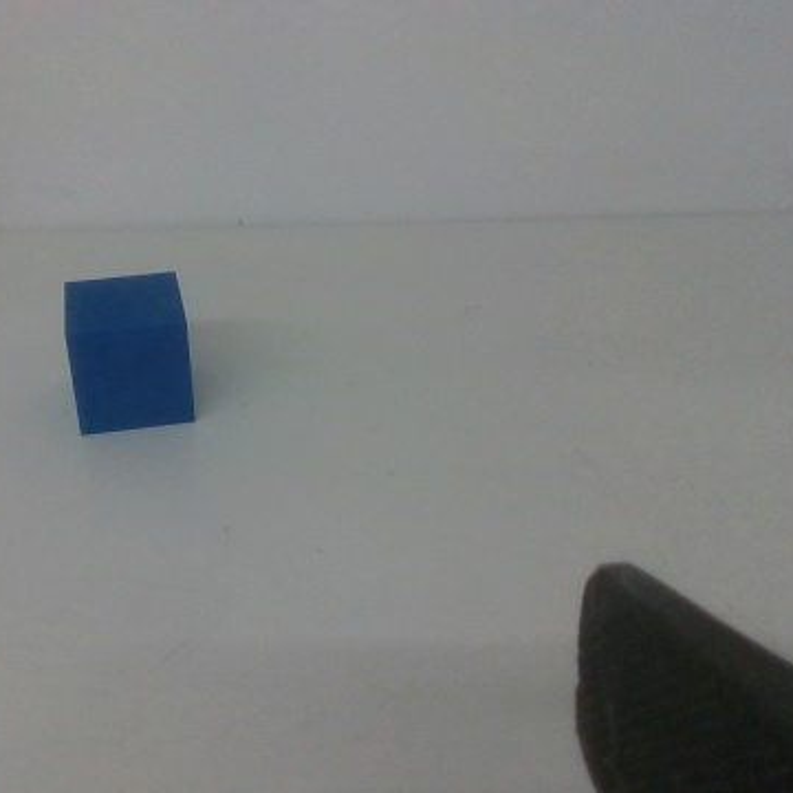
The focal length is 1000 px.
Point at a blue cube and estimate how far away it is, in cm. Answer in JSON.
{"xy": [128, 331], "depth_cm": 42.1}
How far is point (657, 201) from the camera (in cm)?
63.0
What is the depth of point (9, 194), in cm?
65.1
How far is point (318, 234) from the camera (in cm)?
64.1
